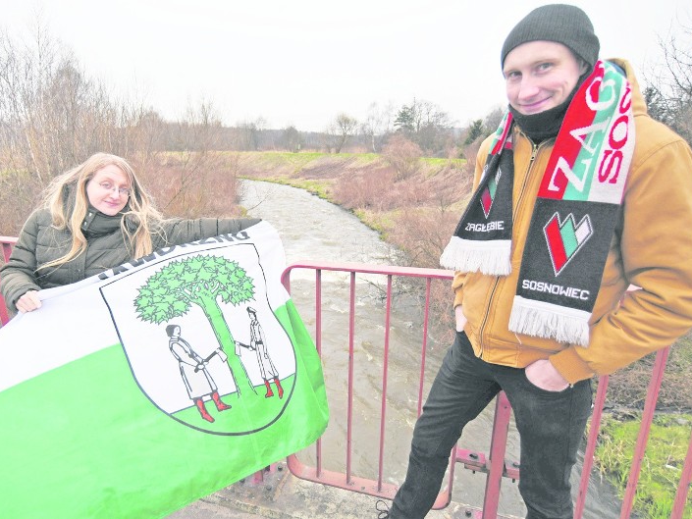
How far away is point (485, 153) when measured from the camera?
170cm

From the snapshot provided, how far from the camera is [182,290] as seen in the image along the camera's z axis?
1.89 meters

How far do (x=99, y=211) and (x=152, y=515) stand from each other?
4.74 ft

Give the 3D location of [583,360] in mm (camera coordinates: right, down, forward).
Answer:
(724, 310, 1310)

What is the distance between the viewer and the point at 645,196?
1170 millimetres

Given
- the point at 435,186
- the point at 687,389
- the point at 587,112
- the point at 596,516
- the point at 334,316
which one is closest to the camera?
the point at 587,112

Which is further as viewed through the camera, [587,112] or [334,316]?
[334,316]

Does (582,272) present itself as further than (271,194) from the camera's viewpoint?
No

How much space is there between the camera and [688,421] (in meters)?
5.24

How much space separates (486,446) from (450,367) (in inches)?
176

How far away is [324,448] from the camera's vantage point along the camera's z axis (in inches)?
207

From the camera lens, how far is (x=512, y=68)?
1307mm

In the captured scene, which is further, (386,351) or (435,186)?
(435,186)

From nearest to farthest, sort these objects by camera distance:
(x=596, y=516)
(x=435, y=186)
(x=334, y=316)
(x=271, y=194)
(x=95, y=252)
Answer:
(x=95, y=252) < (x=596, y=516) < (x=334, y=316) < (x=435, y=186) < (x=271, y=194)

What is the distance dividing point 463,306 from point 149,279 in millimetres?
1404

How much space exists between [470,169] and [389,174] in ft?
20.2

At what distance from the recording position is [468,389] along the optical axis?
1.67 meters

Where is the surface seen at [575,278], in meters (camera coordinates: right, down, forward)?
(0.68, 0.06, 1.27)

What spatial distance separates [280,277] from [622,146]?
60.2 inches

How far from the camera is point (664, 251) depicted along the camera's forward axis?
46.0 inches

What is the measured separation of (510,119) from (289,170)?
45944 millimetres

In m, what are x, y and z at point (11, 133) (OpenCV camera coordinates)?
(-10.88, -4.08, 12.66)

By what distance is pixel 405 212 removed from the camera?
46.2 feet
